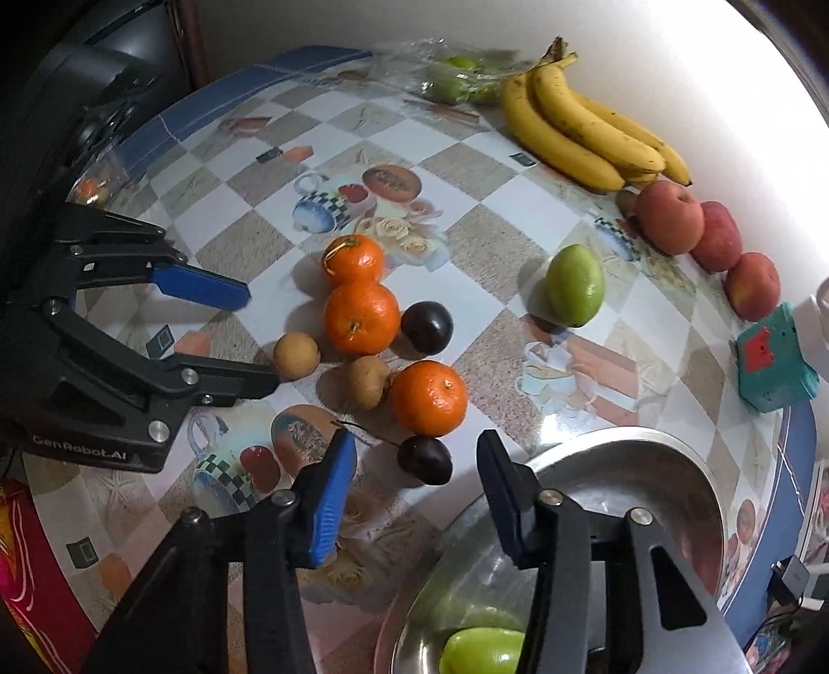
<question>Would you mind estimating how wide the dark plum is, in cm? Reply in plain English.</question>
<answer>Close to 3 cm.</answer>
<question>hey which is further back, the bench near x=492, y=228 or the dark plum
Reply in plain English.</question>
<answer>The bench lies farther out.</answer>
